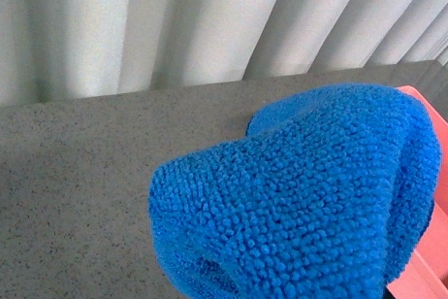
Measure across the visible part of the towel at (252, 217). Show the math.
Physical size ≈ 6.6 cm
Endpoints: (150, 189), (408, 261)
Size in the image = sqrt((408 - 150)^2 + (261 - 189)^2) = 268 px
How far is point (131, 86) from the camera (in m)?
0.527
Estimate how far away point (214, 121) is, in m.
0.556
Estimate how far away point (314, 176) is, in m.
0.079
